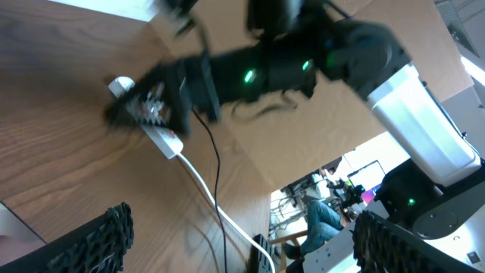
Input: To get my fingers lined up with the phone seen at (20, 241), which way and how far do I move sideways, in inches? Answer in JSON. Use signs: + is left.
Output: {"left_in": 9.2}
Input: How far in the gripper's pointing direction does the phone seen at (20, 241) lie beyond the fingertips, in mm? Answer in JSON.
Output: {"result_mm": 110}
